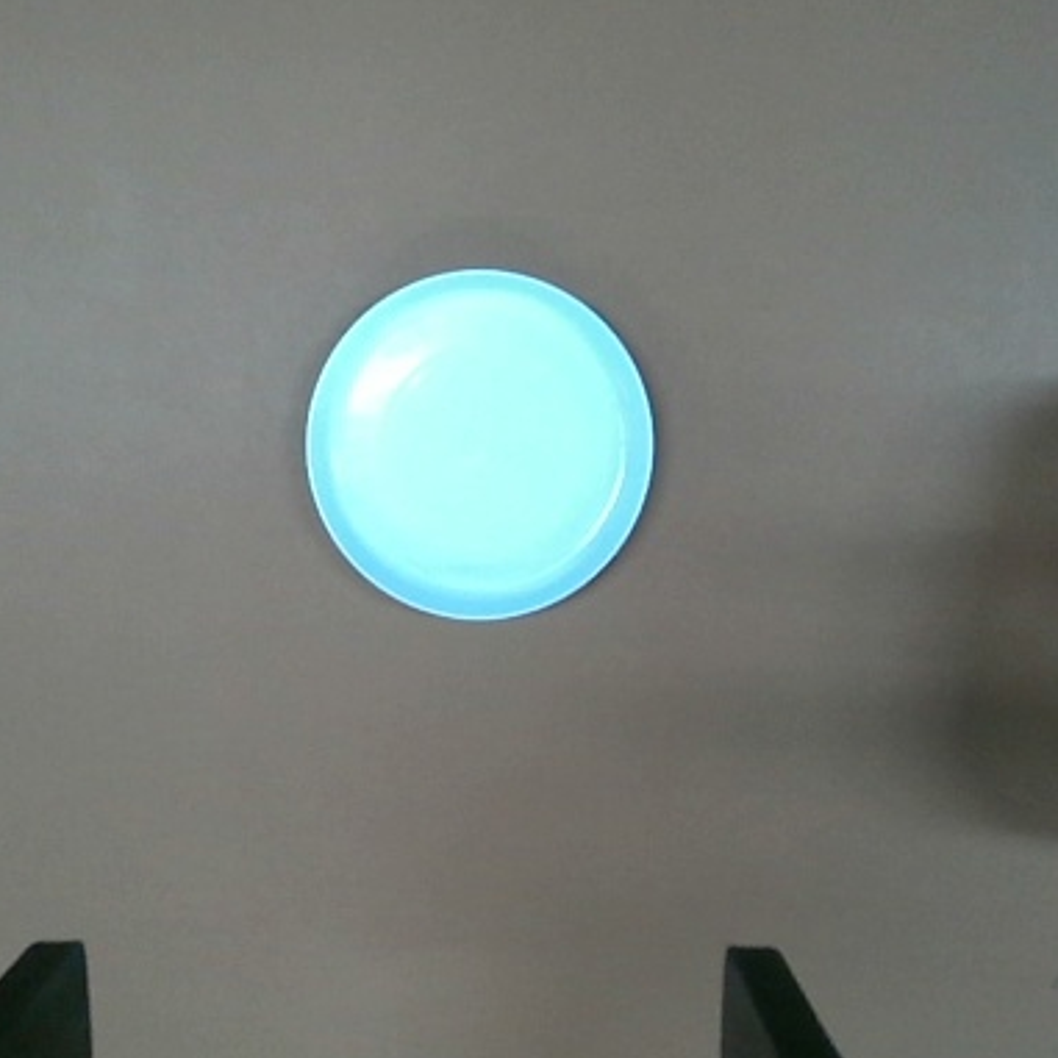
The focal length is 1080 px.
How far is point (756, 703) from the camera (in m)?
0.606
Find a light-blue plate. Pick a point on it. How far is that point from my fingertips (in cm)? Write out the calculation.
Where the fingertips would meet: at (405, 1007), depth ~ 16.4 cm
Light-blue plate: at (479, 409), depth ~ 58.2 cm
Forward = object depth - fingertip depth = 58.2 - 16.4 = 41.8 cm
Right of the fingertips ~ 1.4 cm
Down from the fingertips ~ -16.5 cm
Straight-line distance = sqrt(forward**2 + right**2 + down**2) = sqrt(41.8**2 + 1.4**2 + (-16.5)**2) = 45.0 cm
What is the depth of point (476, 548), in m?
0.596
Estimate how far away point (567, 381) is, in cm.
57.7
